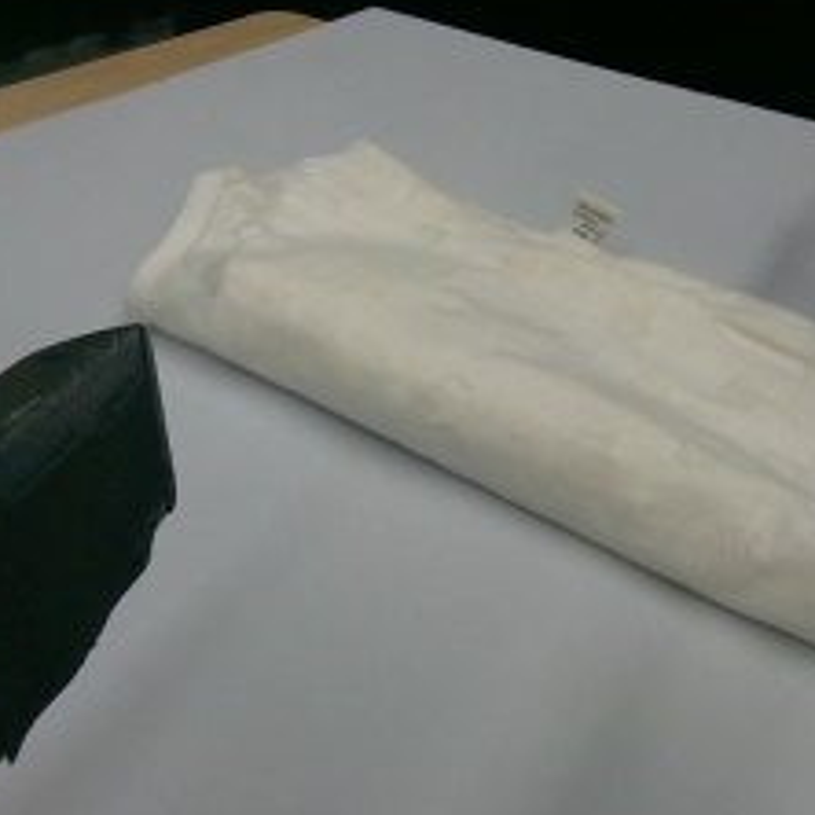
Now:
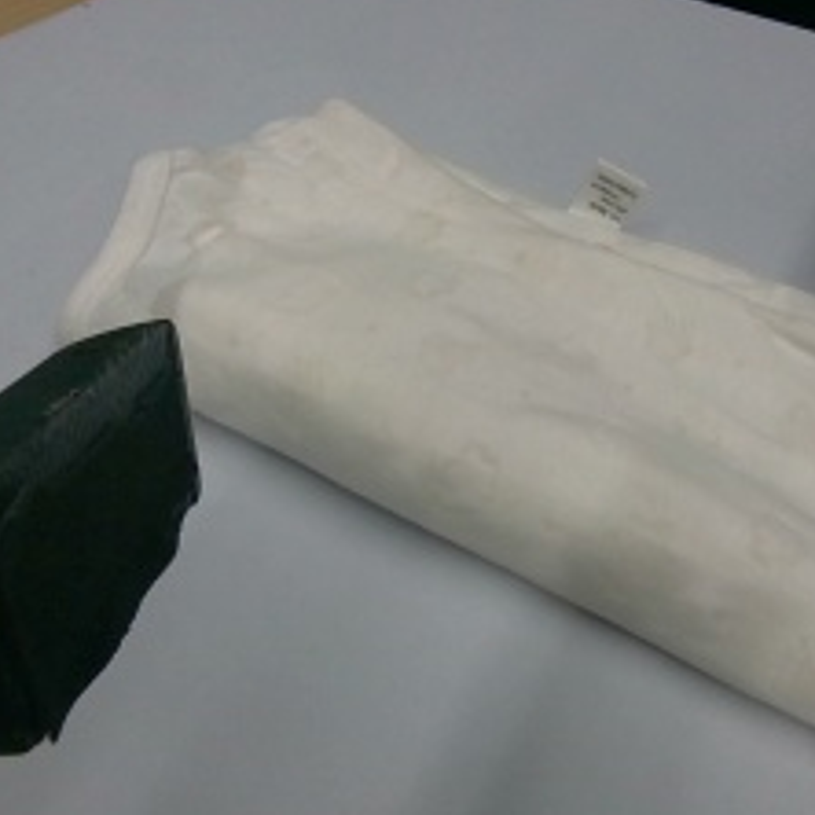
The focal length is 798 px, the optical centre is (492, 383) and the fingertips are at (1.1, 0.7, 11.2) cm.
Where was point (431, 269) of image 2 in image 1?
[431, 262]
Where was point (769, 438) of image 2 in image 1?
[710, 398]
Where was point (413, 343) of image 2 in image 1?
[410, 306]
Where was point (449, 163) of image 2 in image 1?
[456, 195]
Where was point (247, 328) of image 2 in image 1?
[278, 290]
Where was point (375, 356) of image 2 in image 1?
[379, 312]
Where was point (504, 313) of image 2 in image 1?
[489, 294]
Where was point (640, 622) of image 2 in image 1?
[587, 522]
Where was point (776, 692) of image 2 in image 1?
[697, 575]
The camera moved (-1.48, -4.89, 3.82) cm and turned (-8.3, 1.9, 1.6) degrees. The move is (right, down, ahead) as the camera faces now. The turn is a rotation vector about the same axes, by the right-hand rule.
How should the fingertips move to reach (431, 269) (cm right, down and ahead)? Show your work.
Match in image 1: (431, 262)
Lens distortion: small
Without the rotation = (431, 262) rotated by (8.3, -1.9, -1.6) degrees = (397, 142)
Parallax in y = 142 - 269 = -127 px
Pixels from centre = 142 - 383 = -241 px
Depth = (focal length * move down - pixels from centre * move ahead) / parallax = (798 * (-4.89) - (-241) * 3.82) / (-127) = (-3902.22 - (-920.62)) / (-127) = -2981.6 / (-127) = 23.5 cm
Right of the camera = (x - centre x) * depth / focal length = (431 - 492) * 23.5 / 798 = -1.8 cm
Down from the camera = (y - centre y) * depth / focal length = (269 - 383) * 23.5 / 798 = -3.4 cm
From the fingertips = (right, down, depth) - fingertips = (-1.8, -3.4, 23.5) - (1.1, 0.7, 11.2) = (-2.9, -4.1, 12.3) cm
If I closed now, would that point be between the fingertips? no
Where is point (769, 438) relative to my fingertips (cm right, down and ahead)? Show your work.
Match in image 1: (710, 398)
Lens distortion: small
Without the rotation = (710, 398) rotated by (8.3, -1.9, -1.6) degrees = (682, 276)
Parallax in y = 276 - 438 = -162 px
Pixels from centre = 276 - 383 = -107 px
Depth = (focal length * move down - pixels from centre * move ahead) / parallax = (798 * (-4.89) - (-107) * 3.82) / (-162) = (-3902.22 - (-408.74)) / (-162) = -3493.48 / (-162) = 21.6 cm
Right of the camera = (x - centre x) * depth / focal length = (769 - 492) * 21.6 / 798 = 7.5 cm
Down from the camera = (y - centre y) * depth / focal length = (438 - 383) * 21.6 / 798 = 1.5 cm
From the fingertips = (right, down, depth) - fingertips = (7.5, 1.5, 21.6) - (1.1, 0.7, 11.2) = (6.4, 0.8, 10.4) cm
If I closed now, would that point be between the fingertips? no
